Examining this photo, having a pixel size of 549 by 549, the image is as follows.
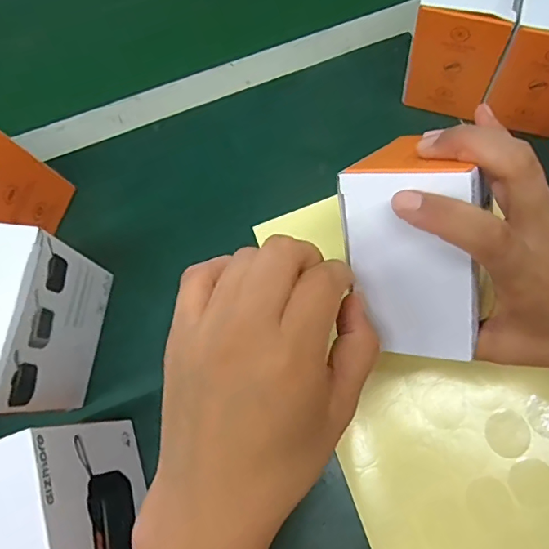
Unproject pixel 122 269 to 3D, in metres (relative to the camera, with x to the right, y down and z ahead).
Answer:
(-0.114, -0.006, 0.393)

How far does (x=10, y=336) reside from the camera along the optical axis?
0.909 feet

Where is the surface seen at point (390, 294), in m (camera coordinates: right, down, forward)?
(0.060, 0.010, 0.245)

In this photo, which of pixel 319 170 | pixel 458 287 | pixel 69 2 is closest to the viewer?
pixel 458 287

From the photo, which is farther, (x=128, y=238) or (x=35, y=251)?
(x=128, y=238)

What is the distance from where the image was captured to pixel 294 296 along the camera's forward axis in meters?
0.21

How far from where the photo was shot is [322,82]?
407 millimetres

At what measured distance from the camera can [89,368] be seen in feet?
1.24

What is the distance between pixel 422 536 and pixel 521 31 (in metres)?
0.33

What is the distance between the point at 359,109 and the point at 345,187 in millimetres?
193

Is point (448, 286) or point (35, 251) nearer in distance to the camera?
point (448, 286)

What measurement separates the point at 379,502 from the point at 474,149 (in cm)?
23.9

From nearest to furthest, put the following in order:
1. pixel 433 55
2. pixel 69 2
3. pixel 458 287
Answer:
pixel 458 287 < pixel 433 55 < pixel 69 2

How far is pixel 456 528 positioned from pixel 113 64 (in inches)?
33.83

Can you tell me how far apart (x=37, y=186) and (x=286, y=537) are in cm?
29.9

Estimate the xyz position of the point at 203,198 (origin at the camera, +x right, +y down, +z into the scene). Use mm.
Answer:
(-57, -65, 408)

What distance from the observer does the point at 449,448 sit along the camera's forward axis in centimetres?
33.0

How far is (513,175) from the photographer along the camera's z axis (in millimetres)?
206

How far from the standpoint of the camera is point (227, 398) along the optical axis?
194 millimetres

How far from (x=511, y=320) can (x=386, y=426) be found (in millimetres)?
136

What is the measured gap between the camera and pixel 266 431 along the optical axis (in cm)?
19.0

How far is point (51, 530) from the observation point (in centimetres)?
25.2

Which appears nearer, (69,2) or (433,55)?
(433,55)
